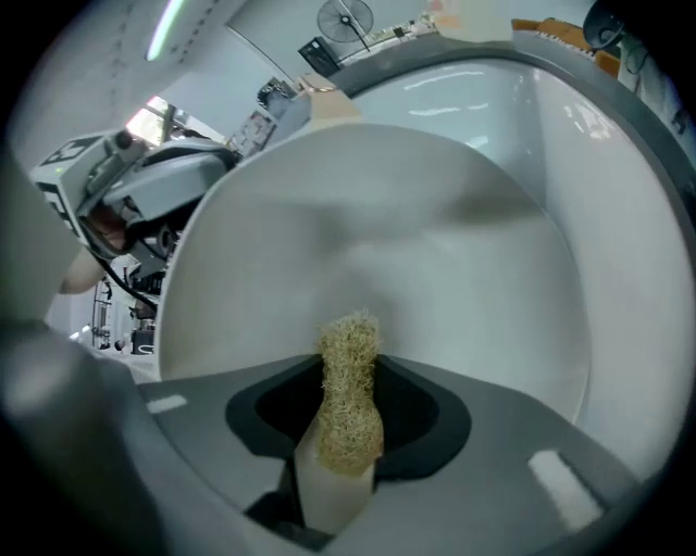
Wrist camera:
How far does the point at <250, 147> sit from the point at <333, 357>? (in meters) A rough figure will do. around 4.46 meters
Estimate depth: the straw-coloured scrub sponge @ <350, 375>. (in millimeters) around 90 millimeters
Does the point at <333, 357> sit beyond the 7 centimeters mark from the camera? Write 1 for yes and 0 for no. 1
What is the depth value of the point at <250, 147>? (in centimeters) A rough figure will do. around 272 centimeters
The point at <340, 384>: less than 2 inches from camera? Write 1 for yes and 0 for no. 0
